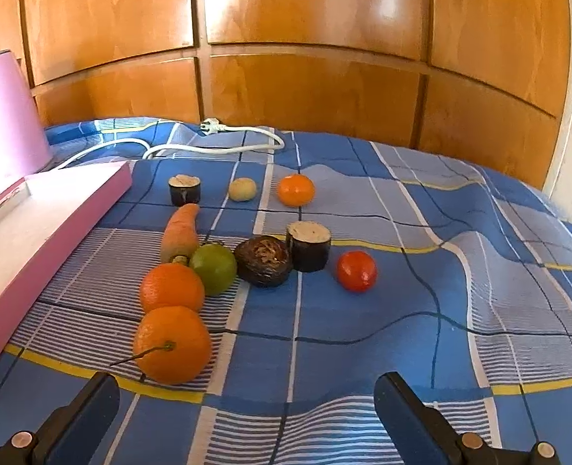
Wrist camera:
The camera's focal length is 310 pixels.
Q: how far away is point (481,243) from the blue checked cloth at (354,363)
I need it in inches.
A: 7.7
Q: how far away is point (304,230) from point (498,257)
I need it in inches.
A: 8.4
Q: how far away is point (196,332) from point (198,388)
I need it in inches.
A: 1.2
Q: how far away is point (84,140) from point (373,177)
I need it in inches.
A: 20.8
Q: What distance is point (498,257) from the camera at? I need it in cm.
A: 26.8
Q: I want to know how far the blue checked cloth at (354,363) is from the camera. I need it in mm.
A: 156
